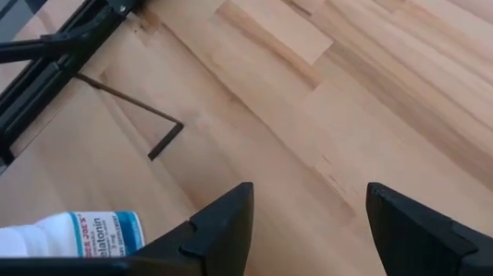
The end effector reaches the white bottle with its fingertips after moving 13.6 cm left, 5.7 cm down and 4.9 cm forward.
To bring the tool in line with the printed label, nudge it left.
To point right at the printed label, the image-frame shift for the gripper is down.
